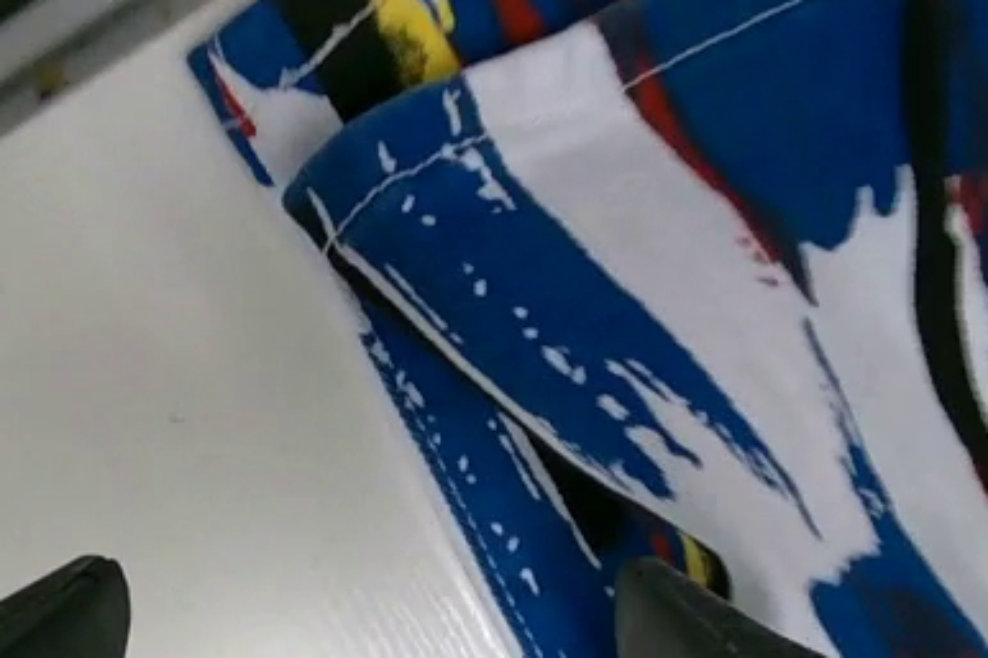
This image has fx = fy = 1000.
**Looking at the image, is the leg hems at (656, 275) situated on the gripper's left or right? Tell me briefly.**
Relative to the end effector, the leg hems at (656, 275) falls on the right.

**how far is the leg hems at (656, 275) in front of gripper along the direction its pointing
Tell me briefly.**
The approach-axis offset between the TCP and the leg hems at (656, 275) is 0.07 m.

